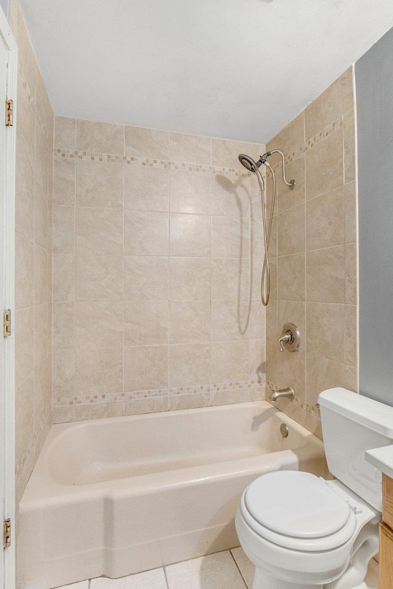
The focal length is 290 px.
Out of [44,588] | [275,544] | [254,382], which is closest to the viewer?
[275,544]

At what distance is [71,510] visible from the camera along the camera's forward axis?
45.8 inches

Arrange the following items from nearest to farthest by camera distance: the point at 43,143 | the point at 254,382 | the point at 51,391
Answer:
the point at 43,143, the point at 51,391, the point at 254,382

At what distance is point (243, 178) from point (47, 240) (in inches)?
54.1

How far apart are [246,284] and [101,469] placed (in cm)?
149

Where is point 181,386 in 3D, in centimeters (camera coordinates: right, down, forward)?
(-11, 61, 196)

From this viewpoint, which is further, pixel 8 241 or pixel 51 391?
pixel 51 391

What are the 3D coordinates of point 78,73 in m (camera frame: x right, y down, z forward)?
(-0.58, -1.08, 1.36)

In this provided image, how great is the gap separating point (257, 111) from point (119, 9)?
92 cm

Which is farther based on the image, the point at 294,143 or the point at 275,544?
the point at 294,143

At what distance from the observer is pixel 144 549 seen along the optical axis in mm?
1247

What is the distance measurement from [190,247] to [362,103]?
1.15m

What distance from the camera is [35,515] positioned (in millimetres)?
1117

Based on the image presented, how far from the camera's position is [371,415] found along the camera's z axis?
3.73ft

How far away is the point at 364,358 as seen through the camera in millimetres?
1341

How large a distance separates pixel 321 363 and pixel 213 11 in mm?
1637

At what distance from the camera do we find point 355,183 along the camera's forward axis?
1362mm

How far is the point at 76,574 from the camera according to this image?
1.19m

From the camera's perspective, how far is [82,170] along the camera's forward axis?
174 cm

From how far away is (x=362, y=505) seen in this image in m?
1.15

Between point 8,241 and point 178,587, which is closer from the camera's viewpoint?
point 8,241

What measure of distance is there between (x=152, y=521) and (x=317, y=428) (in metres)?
0.95

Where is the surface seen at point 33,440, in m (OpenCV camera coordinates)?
(-0.75, 0.67, 1.32)
